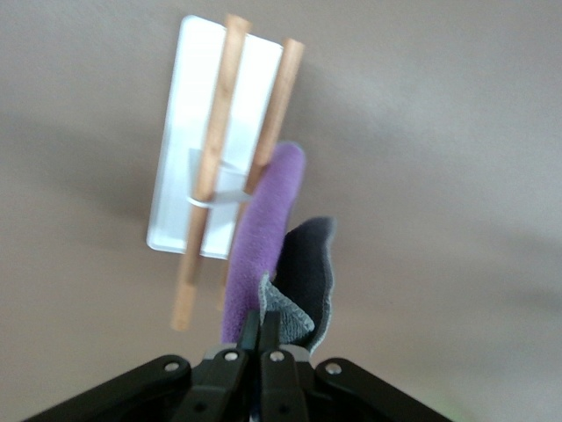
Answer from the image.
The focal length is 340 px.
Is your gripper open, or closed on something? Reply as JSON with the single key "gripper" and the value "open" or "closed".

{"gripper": "closed"}

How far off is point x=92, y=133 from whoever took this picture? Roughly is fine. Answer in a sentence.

From where the picture was taken, point x=92, y=133 is about 328 mm away.

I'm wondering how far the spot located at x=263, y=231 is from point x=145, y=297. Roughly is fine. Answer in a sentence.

The distance separating point x=145, y=297 and the spot located at x=263, y=231 is roughly 247 mm.

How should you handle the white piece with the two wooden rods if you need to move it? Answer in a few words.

Grip it gently, avoid bending the rods.

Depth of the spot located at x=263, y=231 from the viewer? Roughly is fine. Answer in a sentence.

Looking through the camera, the spot located at x=263, y=231 is about 255 mm away.

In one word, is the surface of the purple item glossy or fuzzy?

Fuzzy

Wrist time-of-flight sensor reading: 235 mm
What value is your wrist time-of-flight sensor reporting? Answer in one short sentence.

My wrist time-of-flight sensor reports 235 mm.

